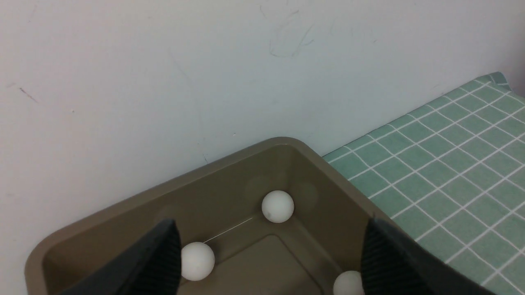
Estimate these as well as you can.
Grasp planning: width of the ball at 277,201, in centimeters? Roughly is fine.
4 cm
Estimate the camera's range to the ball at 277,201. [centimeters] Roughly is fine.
46 cm
